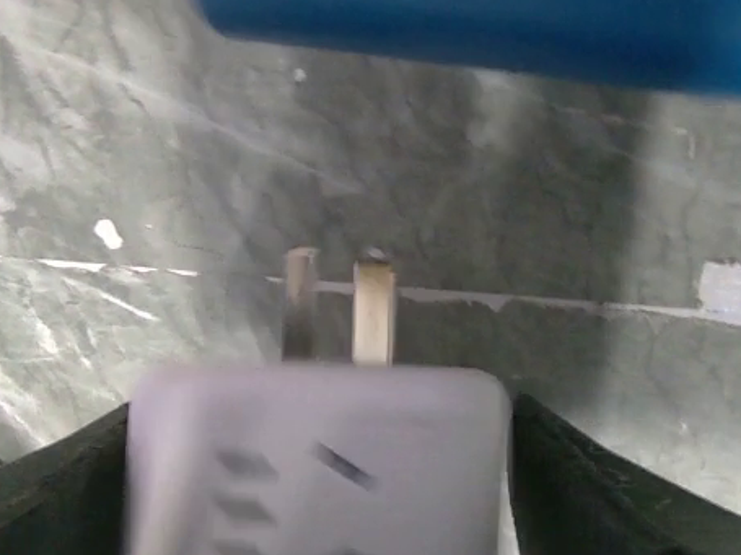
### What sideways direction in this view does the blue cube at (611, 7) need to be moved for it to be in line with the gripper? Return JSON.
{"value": "left"}

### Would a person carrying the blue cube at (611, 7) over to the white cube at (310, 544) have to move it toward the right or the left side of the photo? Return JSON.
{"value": "left"}

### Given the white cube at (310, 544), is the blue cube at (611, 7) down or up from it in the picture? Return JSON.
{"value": "up"}

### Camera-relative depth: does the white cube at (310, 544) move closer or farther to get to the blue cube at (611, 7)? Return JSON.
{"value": "closer"}

